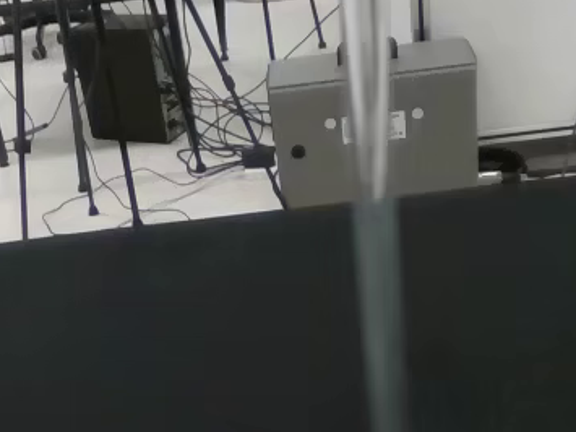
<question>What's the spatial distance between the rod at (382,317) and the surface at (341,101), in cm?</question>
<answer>159.9 centimetres</answer>
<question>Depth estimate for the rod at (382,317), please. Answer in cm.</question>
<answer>60.8 centimetres</answer>
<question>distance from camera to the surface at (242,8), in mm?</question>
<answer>4495 millimetres</answer>
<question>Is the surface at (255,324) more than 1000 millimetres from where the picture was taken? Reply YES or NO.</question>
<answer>NO</answer>
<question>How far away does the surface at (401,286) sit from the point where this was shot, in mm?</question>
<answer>658 millimetres</answer>
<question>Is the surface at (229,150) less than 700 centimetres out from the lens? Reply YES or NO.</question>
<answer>YES</answer>
